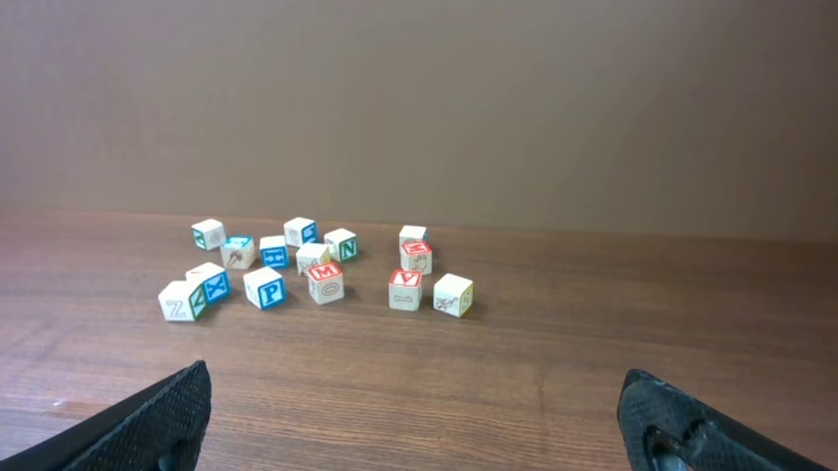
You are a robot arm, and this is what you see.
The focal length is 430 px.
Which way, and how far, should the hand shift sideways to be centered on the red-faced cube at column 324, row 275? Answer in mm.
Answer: My estimate is 98 millimetres to the left.
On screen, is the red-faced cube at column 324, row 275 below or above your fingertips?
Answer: The red-faced cube at column 324, row 275 appears above the fingertips in the frame.
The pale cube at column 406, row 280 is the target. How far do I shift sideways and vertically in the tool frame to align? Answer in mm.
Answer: Move the gripper 11 millimetres to the left and 154 millimetres down.
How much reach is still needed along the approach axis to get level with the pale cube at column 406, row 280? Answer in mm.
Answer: 306 millimetres or so.
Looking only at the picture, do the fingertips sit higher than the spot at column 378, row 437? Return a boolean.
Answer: True.
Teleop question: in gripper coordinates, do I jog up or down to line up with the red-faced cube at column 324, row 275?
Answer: It's down.
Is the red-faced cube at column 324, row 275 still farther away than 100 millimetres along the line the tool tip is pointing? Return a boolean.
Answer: True
